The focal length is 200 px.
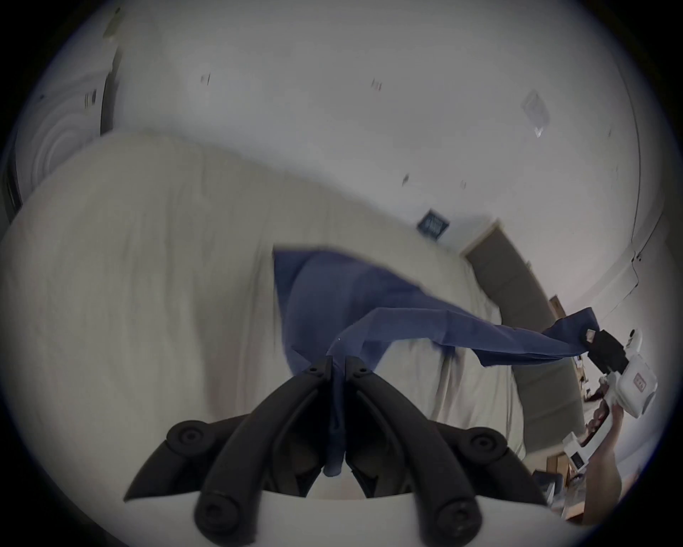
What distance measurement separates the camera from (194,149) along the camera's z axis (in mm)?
471

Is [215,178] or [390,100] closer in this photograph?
[215,178]

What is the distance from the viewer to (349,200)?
75.1 cm

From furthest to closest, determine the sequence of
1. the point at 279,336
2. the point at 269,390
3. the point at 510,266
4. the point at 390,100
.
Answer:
the point at 510,266 > the point at 390,100 > the point at 279,336 > the point at 269,390

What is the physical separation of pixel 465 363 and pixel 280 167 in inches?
35.86

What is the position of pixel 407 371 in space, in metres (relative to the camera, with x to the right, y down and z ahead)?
(0.143, 0.210, 0.390)

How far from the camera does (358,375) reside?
0.09m

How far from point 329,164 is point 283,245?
533mm

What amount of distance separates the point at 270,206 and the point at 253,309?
0.983 ft

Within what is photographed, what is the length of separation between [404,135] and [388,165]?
5.90 inches

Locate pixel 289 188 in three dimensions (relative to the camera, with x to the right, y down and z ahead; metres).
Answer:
(-0.167, -0.272, 0.586)

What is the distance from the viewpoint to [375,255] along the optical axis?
59.1cm

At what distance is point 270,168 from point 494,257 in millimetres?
1097

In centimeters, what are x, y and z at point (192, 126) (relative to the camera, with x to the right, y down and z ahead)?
(-64.8, -64.1, 55.6)

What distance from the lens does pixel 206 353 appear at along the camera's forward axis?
0.23 metres

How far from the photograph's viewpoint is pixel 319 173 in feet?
2.63

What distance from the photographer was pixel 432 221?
100.5 centimetres

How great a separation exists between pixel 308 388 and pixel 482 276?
3.563ft

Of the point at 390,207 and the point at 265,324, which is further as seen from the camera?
the point at 390,207

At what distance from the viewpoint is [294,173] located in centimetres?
68.1

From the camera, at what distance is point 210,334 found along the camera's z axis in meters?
0.25

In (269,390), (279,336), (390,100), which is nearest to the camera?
(269,390)

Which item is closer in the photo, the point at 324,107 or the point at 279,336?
the point at 279,336
